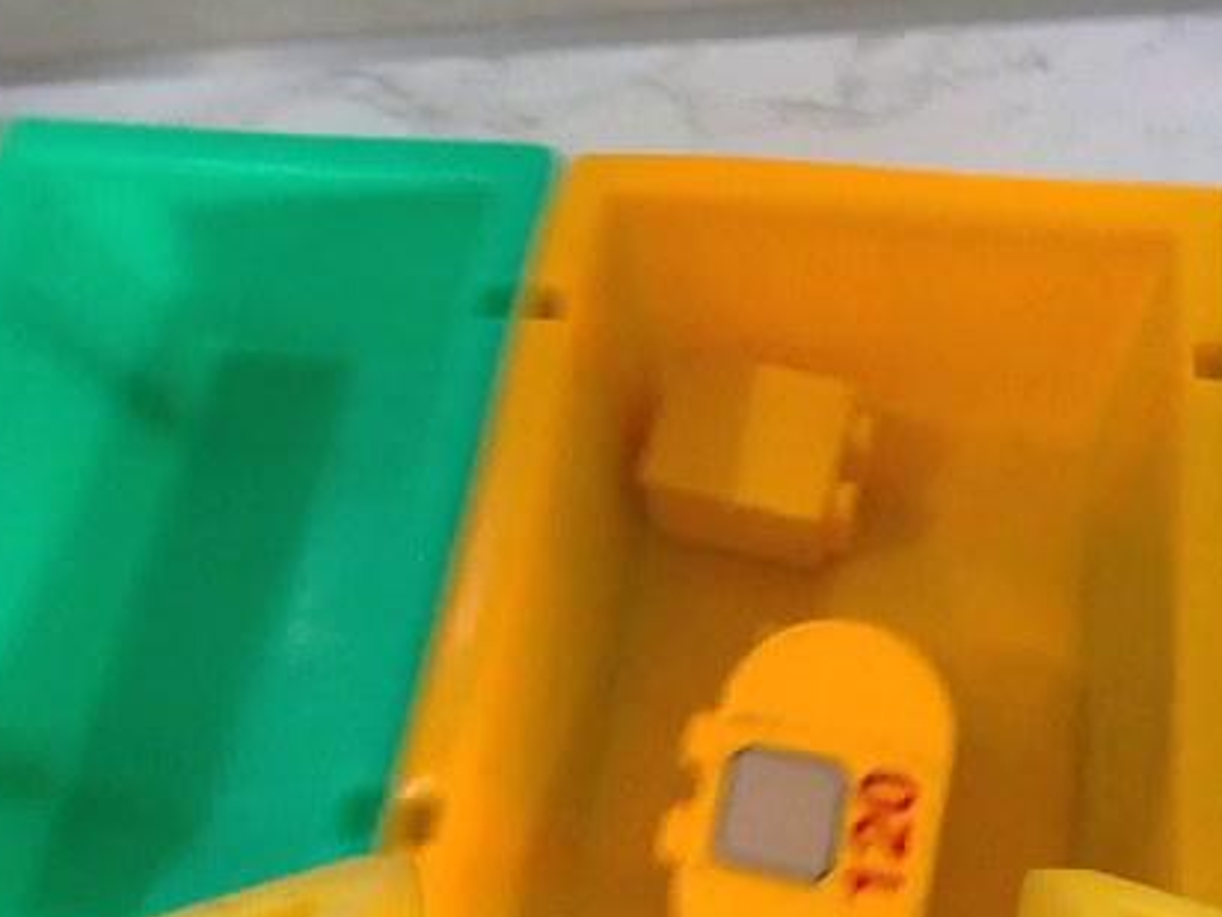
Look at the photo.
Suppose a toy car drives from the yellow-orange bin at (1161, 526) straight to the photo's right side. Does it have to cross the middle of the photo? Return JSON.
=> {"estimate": "no"}
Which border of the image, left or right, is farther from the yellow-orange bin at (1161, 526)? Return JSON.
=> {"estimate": "left"}
